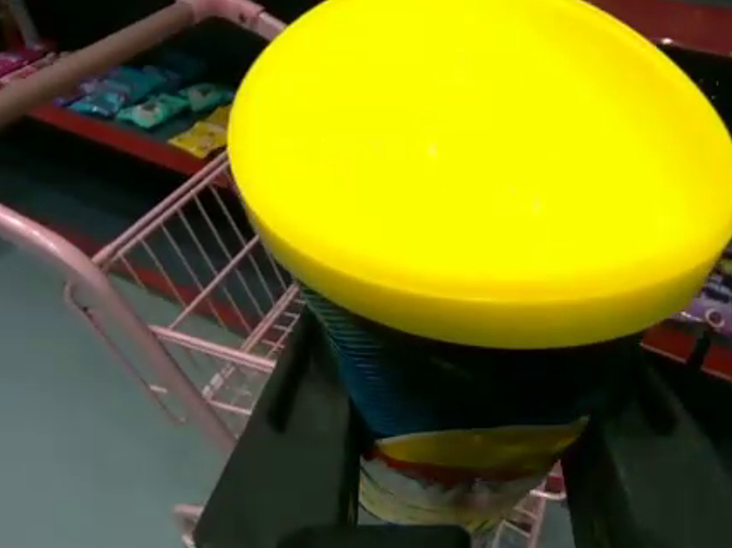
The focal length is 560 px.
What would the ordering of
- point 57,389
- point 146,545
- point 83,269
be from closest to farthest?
point 83,269
point 146,545
point 57,389

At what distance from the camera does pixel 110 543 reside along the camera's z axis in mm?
1128

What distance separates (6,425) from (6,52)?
0.970 m

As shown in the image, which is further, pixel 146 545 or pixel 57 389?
pixel 57 389

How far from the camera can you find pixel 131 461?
1.245 m

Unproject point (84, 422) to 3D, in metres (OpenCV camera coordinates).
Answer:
(-0.640, 0.343, 1.327)

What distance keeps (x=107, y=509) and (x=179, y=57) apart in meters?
1.027

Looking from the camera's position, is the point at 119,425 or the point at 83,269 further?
the point at 119,425

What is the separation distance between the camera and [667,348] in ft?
2.421

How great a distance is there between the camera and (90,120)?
48.91 inches

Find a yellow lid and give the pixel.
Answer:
(479, 141)

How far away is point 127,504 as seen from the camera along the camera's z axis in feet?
3.872

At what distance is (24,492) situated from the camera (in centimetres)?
122.9

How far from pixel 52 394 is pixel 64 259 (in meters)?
1.141

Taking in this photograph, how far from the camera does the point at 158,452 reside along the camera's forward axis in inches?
49.14

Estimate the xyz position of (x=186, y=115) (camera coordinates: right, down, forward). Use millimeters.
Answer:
(-376, -336, 1224)

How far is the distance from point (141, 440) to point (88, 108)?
28.96 inches

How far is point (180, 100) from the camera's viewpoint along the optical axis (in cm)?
124.8
